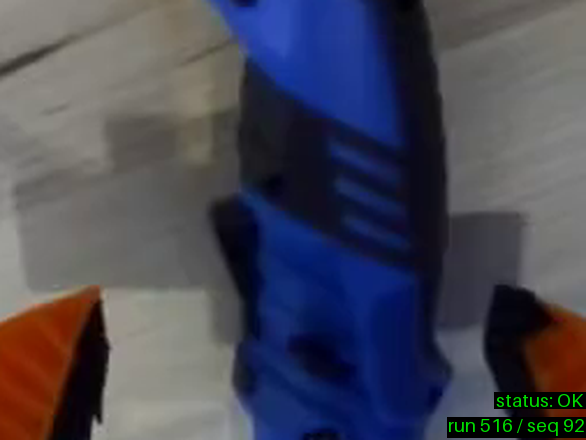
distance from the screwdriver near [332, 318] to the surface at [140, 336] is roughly 0.07 metres
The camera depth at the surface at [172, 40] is 0.21 metres.
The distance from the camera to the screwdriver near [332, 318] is 0.19 metres.
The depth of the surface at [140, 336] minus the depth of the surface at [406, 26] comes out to 0.07 metres.
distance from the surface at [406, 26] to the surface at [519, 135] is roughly 0.06 metres
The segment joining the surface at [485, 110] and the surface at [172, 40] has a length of 0.08 metres.
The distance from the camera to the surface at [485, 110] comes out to 0.22 metres.
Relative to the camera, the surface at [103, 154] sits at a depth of 0.22 metres.
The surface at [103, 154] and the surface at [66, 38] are 0.03 metres apart.
